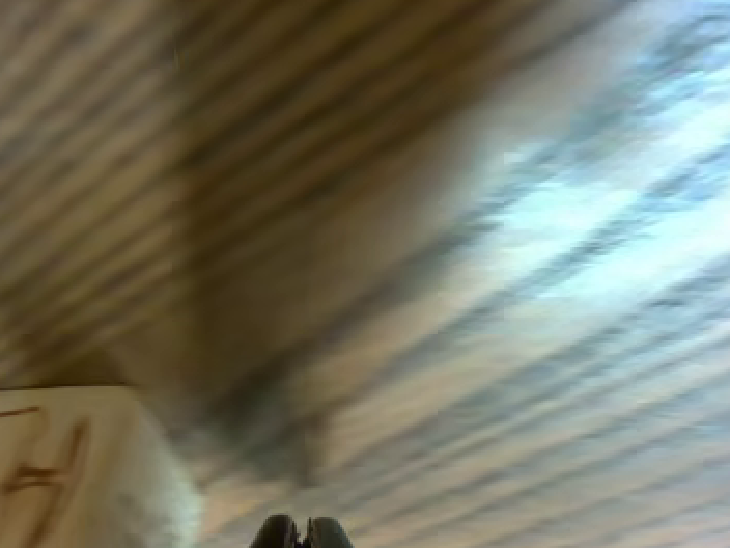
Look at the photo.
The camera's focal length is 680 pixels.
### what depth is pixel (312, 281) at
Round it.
about 3 inches

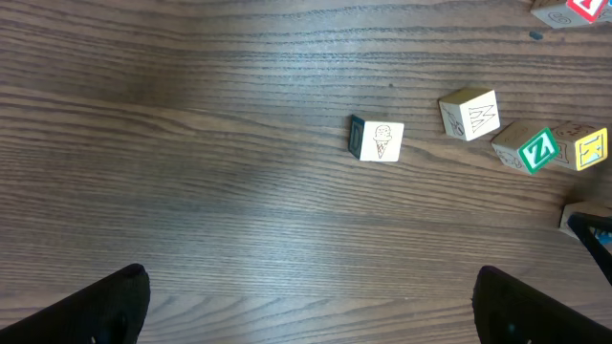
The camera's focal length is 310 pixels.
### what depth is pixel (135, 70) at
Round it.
about 8 inches

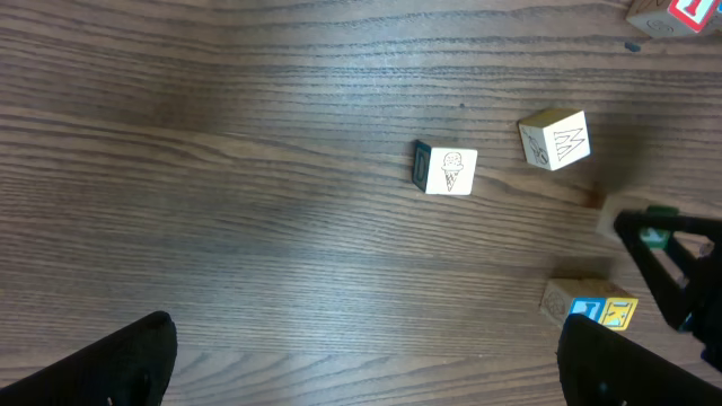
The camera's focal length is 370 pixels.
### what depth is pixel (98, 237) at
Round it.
about 9 inches

